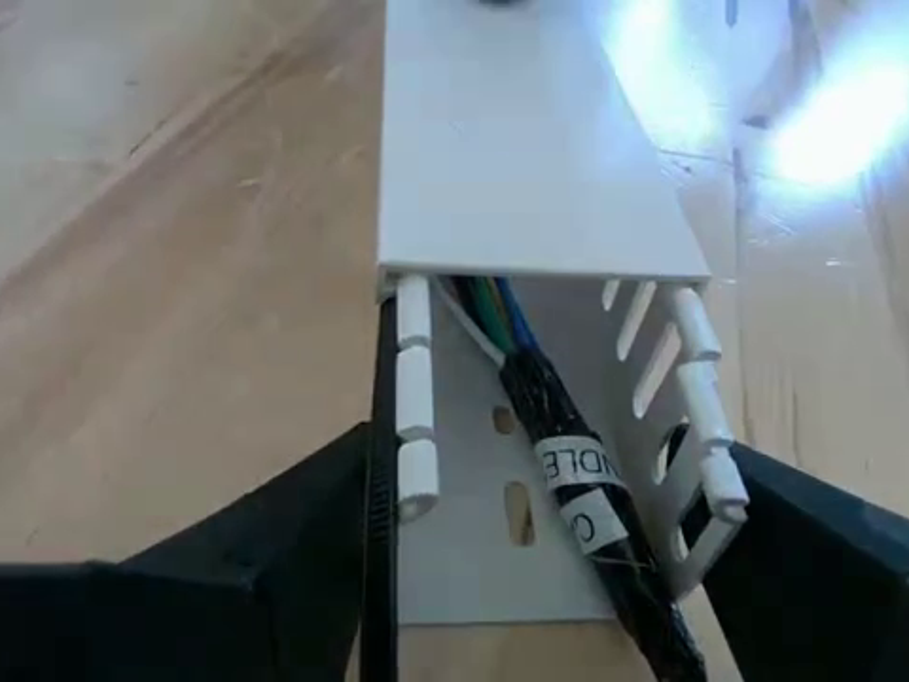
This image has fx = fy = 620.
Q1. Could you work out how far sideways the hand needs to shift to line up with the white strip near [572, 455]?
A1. Right 0.5 in

